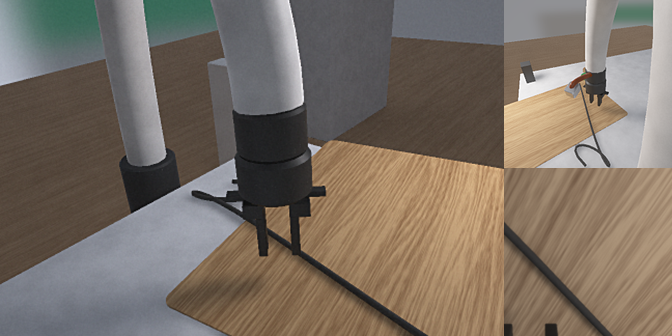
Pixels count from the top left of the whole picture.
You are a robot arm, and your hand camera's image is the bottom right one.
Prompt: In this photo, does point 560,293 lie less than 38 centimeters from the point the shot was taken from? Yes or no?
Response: Yes.

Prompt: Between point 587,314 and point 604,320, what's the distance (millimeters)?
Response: ~24 millimeters.

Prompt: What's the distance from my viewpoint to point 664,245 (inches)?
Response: ~7.4 inches.

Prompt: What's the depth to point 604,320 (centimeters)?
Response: ~20.3 centimeters.

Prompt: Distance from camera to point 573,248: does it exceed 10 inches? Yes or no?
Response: No.

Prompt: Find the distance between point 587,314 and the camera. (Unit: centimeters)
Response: ~18.8 centimeters.

